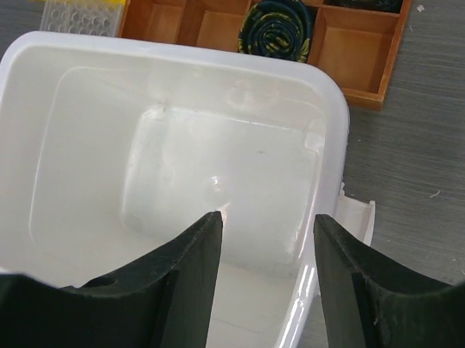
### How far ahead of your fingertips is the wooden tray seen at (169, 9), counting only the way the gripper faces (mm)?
399 mm

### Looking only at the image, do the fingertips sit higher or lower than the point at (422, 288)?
Higher

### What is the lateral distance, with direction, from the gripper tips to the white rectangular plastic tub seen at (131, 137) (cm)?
Left: 19.7 cm

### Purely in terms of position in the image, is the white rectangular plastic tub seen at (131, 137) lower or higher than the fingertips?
Higher

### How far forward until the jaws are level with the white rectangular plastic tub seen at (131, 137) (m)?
0.272 m

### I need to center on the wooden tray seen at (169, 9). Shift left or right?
Left

